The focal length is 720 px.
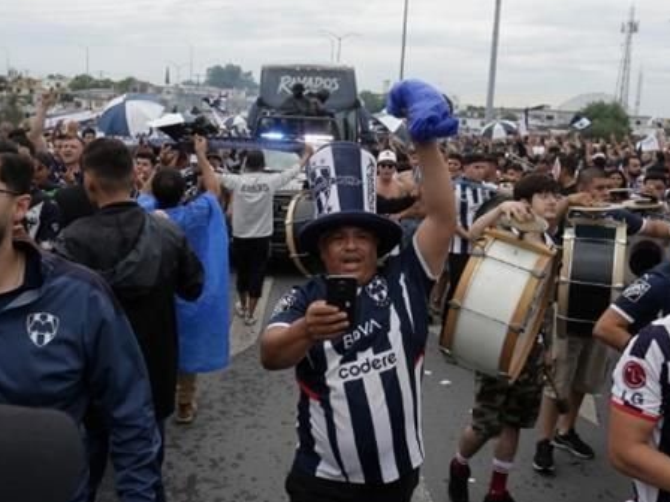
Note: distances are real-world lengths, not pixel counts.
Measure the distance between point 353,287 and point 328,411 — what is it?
0.61m

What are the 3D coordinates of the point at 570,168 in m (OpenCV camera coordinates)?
(3.24, -1.14, 9.80)

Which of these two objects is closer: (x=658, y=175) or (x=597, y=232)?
(x=597, y=232)

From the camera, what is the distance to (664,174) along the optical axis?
34.1 ft

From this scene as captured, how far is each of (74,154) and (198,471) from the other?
5.17 meters

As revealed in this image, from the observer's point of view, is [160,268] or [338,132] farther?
[338,132]

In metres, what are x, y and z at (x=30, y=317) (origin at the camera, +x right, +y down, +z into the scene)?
(-0.99, 0.22, 2.37)

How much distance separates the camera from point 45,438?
1140mm

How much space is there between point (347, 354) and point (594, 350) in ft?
9.44

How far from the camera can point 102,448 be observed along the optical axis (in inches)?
134

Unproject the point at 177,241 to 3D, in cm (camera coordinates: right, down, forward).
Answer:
(-90, -6, 415)

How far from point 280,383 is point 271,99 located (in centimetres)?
1388

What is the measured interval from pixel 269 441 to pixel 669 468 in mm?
3508

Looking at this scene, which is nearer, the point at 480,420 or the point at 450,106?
the point at 450,106

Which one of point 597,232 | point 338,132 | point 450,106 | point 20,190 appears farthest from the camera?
point 338,132

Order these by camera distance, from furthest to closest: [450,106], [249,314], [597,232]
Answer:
[249,314] > [597,232] > [450,106]

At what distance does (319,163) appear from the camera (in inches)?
124

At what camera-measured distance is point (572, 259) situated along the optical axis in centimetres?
467

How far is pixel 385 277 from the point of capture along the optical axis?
2967mm

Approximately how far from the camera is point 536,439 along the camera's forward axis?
5596 millimetres

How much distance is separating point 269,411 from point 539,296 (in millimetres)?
2795

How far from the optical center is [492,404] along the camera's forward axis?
14.7 ft

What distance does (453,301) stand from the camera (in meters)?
4.12
